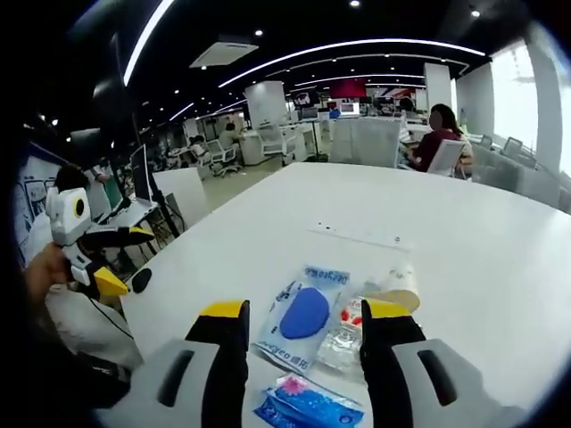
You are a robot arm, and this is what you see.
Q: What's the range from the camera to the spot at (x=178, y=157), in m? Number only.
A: 4.558
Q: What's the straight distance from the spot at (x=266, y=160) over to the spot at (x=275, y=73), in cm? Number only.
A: 302.6
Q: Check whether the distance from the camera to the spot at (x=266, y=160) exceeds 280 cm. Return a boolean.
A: True
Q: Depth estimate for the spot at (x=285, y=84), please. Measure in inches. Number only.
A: 206.4
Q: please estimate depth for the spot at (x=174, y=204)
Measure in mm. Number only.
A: 1775
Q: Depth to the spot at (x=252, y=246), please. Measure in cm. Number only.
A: 53.4
